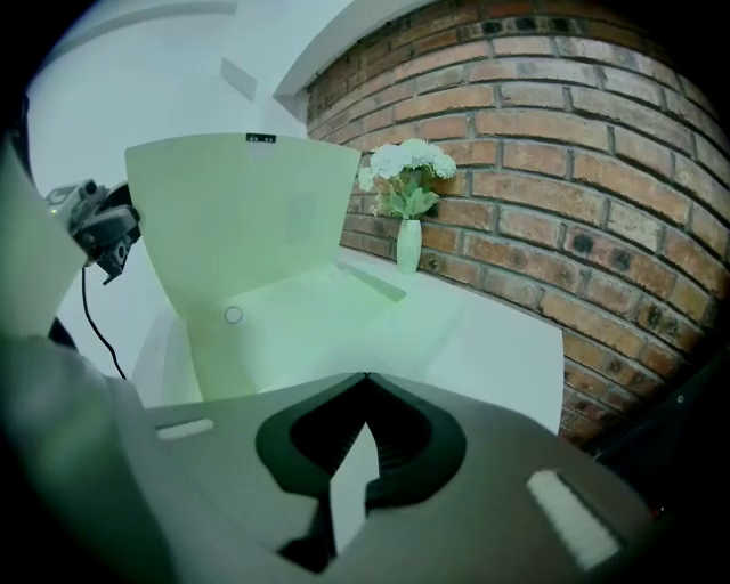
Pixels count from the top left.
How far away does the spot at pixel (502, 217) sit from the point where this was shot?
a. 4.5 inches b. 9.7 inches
b. 9.7 inches
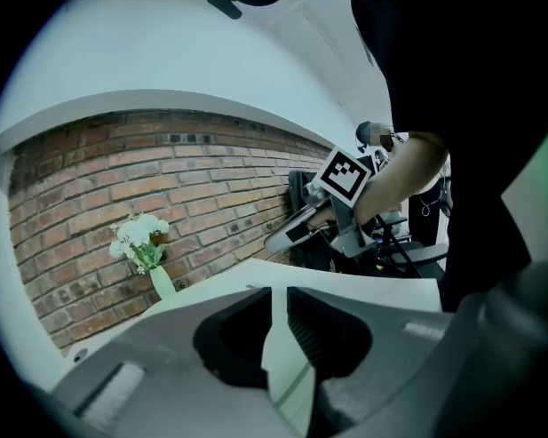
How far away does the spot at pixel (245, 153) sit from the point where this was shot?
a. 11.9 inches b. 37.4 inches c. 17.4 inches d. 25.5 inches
d. 25.5 inches
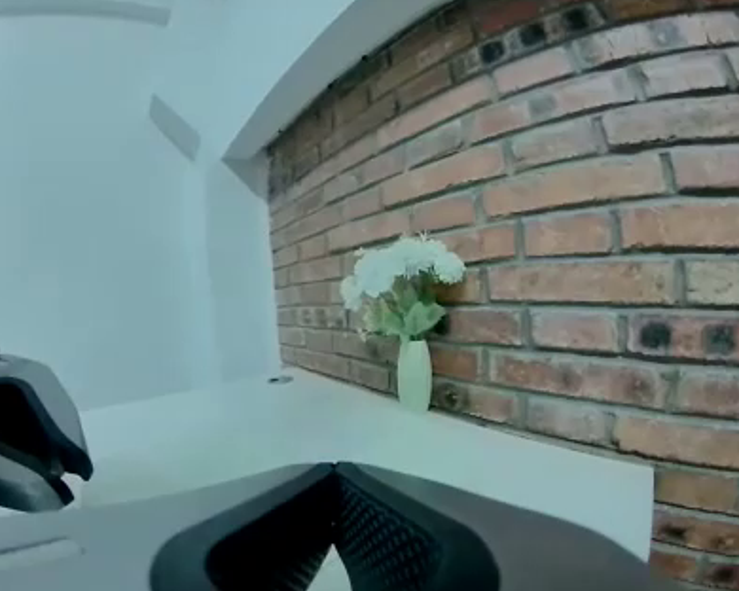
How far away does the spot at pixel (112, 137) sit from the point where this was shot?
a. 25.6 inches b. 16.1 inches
a. 25.6 inches
